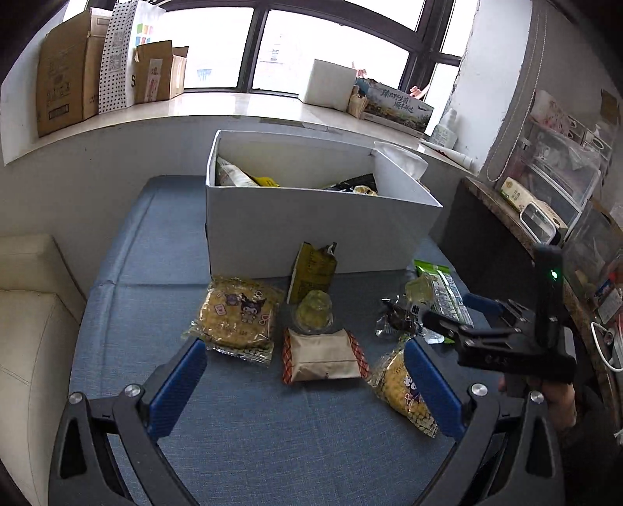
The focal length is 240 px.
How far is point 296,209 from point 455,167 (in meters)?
0.621

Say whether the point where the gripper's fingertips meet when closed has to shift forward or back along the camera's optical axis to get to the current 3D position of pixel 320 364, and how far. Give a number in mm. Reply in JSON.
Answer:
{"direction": "forward", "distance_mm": 76}

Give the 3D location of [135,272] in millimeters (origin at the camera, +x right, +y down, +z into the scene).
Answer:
(-213, 3, 240)

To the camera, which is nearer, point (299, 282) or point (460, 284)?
point (299, 282)

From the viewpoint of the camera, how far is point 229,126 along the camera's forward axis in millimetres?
387

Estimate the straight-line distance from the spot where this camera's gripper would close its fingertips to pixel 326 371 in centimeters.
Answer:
9.6

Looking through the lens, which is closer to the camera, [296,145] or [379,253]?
[379,253]

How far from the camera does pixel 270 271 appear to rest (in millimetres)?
278

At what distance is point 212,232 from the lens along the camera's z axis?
0.215 m

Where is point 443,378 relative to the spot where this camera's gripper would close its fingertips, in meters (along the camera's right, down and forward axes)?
(0.052, 0.007, -0.057)

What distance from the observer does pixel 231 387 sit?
0.617ft

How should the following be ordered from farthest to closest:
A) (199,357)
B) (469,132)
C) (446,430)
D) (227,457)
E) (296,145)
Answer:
(469,132)
(296,145)
(227,457)
(199,357)
(446,430)

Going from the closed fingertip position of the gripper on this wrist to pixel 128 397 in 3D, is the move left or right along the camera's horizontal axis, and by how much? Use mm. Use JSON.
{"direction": "left", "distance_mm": 62}

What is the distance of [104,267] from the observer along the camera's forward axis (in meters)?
0.233

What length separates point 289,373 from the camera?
0.653ft

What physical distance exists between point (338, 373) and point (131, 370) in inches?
7.85

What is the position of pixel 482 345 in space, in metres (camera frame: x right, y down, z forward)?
(0.135, 0.058, 0.142)

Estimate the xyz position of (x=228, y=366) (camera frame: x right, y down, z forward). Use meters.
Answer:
(-0.073, 0.090, 0.201)

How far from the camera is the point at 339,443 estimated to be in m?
0.170

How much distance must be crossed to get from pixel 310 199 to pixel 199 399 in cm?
20.9

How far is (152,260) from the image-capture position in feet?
0.852

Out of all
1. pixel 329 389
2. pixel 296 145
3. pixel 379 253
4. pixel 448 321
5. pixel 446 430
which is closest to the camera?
pixel 446 430

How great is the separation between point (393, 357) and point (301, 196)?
0.611ft

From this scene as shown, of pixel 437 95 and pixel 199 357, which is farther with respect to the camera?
pixel 437 95

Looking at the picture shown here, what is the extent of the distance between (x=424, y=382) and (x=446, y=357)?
0.725ft

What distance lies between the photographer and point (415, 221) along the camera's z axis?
0.281 m

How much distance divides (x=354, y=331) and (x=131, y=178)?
1.733 ft
